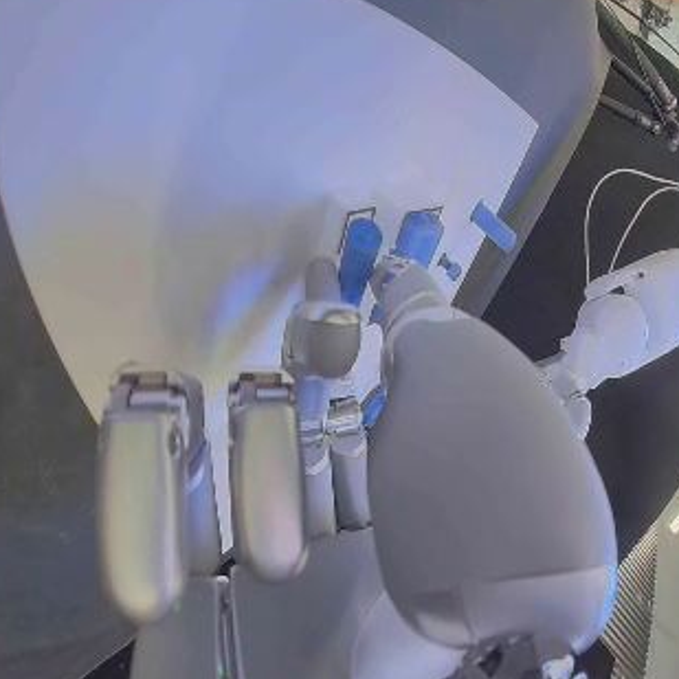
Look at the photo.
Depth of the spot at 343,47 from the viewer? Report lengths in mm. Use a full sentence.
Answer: The range from the camera to the spot at 343,47 is 86 mm.
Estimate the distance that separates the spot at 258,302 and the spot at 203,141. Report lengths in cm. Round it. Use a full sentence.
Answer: Measured point to point, the spot at 258,302 and the spot at 203,141 are 7 cm apart.
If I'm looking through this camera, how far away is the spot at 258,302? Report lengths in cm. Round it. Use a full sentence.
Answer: In this image, the depth of the spot at 258,302 is roughly 13 cm.
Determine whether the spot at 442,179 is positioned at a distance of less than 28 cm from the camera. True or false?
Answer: true
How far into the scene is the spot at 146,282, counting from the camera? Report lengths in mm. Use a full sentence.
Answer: The depth of the spot at 146,282 is 88 mm.
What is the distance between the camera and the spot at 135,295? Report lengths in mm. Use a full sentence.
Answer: The estimated depth of the spot at 135,295 from the camera is 87 mm.
